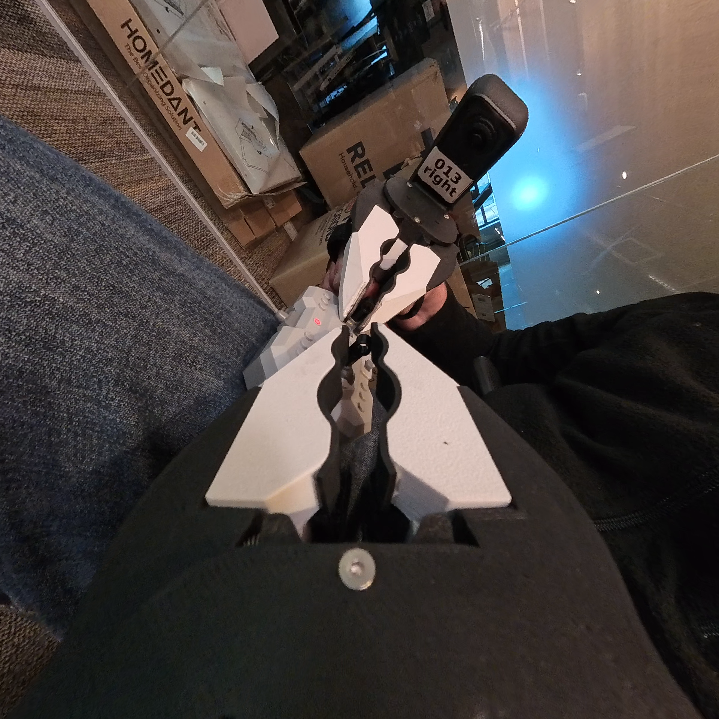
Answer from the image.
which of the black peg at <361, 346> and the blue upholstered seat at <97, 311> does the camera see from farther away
The black peg

